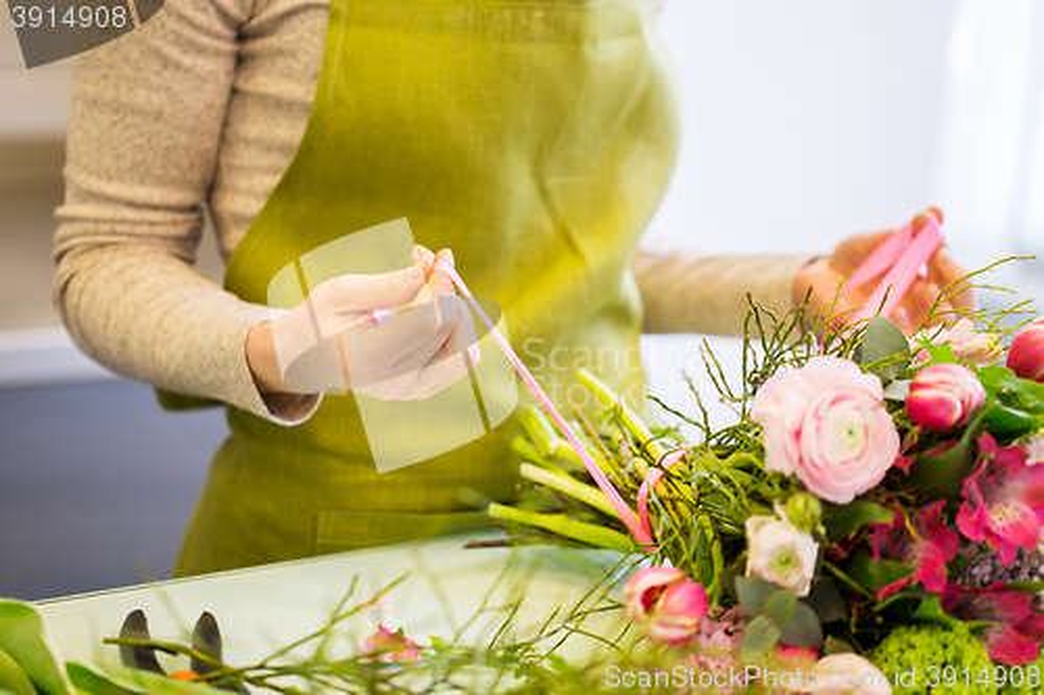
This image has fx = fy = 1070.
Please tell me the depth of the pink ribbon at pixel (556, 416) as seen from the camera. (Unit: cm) Depth: 57.1 cm.
